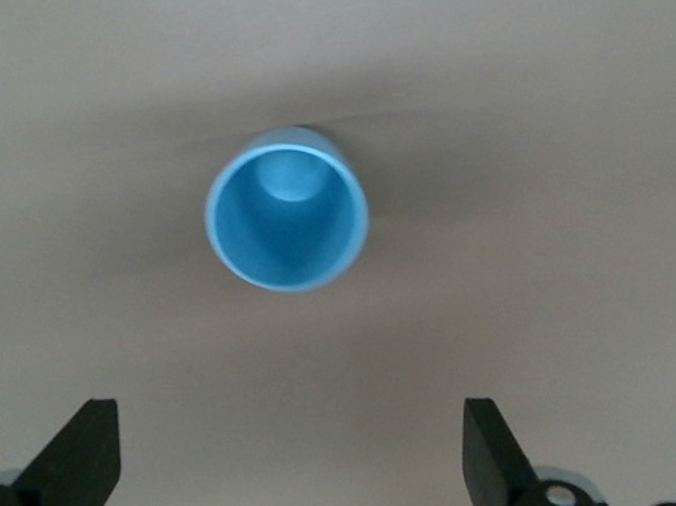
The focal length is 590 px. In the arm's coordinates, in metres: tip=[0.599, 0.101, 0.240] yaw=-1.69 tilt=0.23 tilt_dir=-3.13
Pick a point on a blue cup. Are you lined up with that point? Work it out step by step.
Blue cup: pixel (286, 210)
Where the gripper would land: (302, 172)
Gap right in the picture ≈ -0.011 m
Gap up in the picture ≈ -0.025 m
Picture right, in the arm's axes = (cos(yaw), sin(yaw)) = (cos(-1.69), sin(-1.69)) = (-0.119, -0.993)
Picture up, in the arm's axes = (-sin(yaw), cos(yaw)) = (0.993, -0.119)
Move = gap right × picture right + gap up × picture up = -0.011 × (-0.119, -0.993) + (-0.025) × (0.993, -0.119) = (-0.024, 0.014) m
Target = tip + move = (0.599, 0.101) + (-0.024, 0.014) = (0.575, 0.115) m
Length of the move = √((-0.024)² + 0.014²) = 0.028 m
Lined up (within 0.02 m)? 0.028 ≥ 0.02, so no
